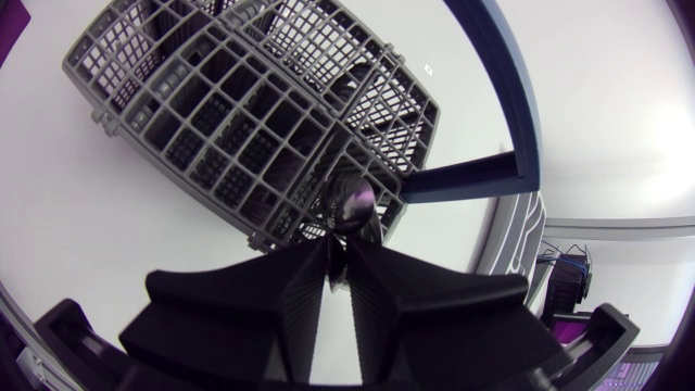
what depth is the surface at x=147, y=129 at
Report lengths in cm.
8.4 centimeters from the camera.
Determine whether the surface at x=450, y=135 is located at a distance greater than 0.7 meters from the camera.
Nope
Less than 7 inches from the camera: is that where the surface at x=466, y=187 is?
Yep
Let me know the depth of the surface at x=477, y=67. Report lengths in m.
About 0.454 meters.
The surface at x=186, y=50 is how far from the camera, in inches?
I'd estimate 3.6 inches.
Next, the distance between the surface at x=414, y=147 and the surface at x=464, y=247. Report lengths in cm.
Estimated: 30.9 centimeters.
